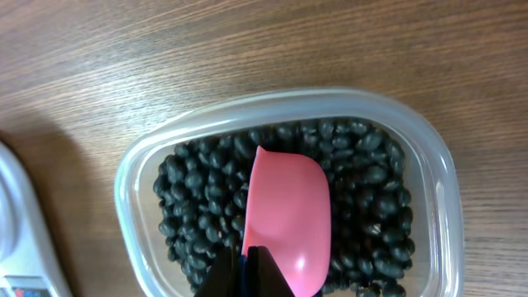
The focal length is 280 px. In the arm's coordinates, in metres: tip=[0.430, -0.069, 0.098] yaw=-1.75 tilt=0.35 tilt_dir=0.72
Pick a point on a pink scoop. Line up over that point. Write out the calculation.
Pink scoop: pixel (288, 226)
Going straight down, the gripper lands at: (262, 227)
Error right in the image ≈ 0.010 m
Error up in the image ≈ 0.000 m
Image right, in the arm's axes = (cos(yaw), sin(yaw)) = (cos(-1.75), sin(-1.75)) = (-0.178, -0.984)
Image up, in the arm's axes = (-sin(yaw), cos(yaw)) = (0.984, -0.178)
Move = error right × image right + error up × image up = 0.010 × (-0.178, -0.984) + 0.000 × (0.984, -0.178) = (-0.002, -0.010) m
Target = tip + move = (0.430, -0.069) + (-0.002, -0.010) = (0.428, -0.079) m
Distance to move = √((-0.002)² + (-0.010)²) = 0.010 m
Lined up to begin with (within 0.02 m)? 0.010 < 0.02, so yes
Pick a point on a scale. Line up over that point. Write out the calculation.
Scale: pixel (17, 285)
Going straight down, the gripper lands at: (262, 227)
Error right in the image ≈ -0.283 m
Error up in the image ≈ -0.145 m
Image right, in the arm's axes = (cos(yaw), sin(yaw)) = (cos(-1.75), sin(-1.75)) = (-0.178, -0.984)
Image up, in the arm's axes = (-sin(yaw), cos(yaw)) = (0.984, -0.178)
Move = error right × image right + error up × image up = -0.283 × (-0.178, -0.984) + (-0.145) × (0.984, -0.178) = (-0.092, 0.304) m
Target = tip + move = (0.430, -0.069) + (-0.092, 0.304) = (0.338, 0.235) m
Distance to move = √((-0.092)² + 0.304²) = 0.318 m
Lined up to begin with (within 0.02 m)? 0.318 ≥ 0.02, so no
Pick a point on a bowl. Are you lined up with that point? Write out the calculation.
Bowl: pixel (434, 280)
Going straight down, the gripper lands at: (262, 227)
Error right in the image ≈ 0.069 m
Error up in the image ≈ -0.019 m
Image right, in the arm's axes = (cos(yaw), sin(yaw)) = (cos(-1.75), sin(-1.75)) = (-0.178, -0.984)
Image up, in the arm's axes = (-sin(yaw), cos(yaw)) = (0.984, -0.178)
Move = error right × image right + error up × image up = 0.069 × (-0.178, -0.984) + (-0.019) × (0.984, -0.178) = (-0.031, -0.065) m
Target = tip + move = (0.430, -0.069) + (-0.031, -0.065) = (0.399, -0.134) m
Distance to move = √((-0.031)² + (-0.065)²) = 0.072 m
Lined up (within 0.02 m)? 0.072 ≥ 0.02, so no
